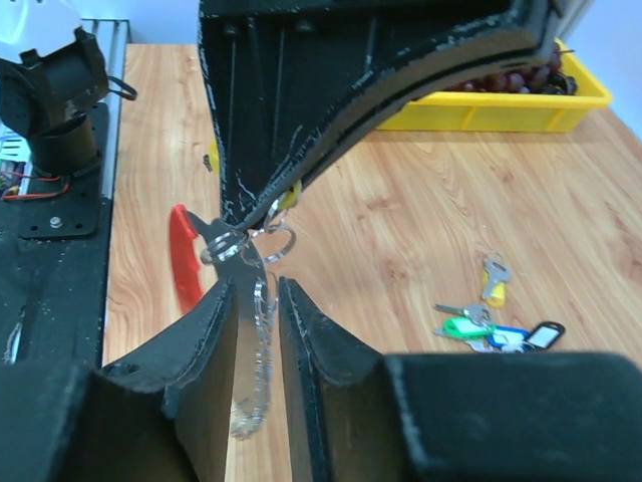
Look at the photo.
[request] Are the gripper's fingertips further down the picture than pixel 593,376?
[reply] nope
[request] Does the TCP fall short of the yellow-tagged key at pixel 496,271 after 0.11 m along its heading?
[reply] yep
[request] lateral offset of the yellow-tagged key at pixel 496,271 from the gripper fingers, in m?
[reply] right: 0.241 m
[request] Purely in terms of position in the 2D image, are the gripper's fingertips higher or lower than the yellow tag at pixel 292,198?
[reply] lower
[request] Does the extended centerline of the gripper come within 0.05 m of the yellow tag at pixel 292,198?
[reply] yep
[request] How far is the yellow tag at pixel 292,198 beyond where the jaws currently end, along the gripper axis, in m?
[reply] roughly 0.034 m
